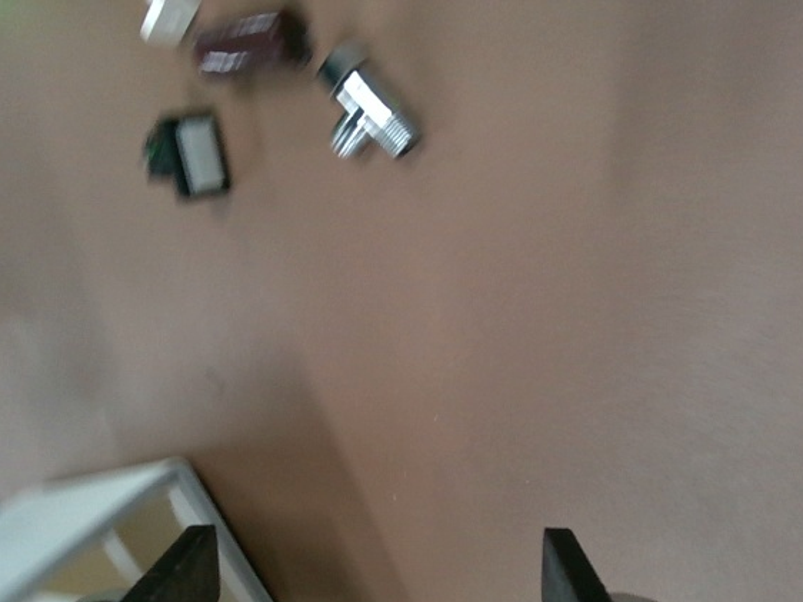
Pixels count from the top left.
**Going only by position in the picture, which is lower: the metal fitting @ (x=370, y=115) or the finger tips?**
the finger tips

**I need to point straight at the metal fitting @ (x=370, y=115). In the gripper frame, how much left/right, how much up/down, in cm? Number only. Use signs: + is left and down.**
(1.2, -16.8)

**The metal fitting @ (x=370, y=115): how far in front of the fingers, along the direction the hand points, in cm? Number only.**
12.5

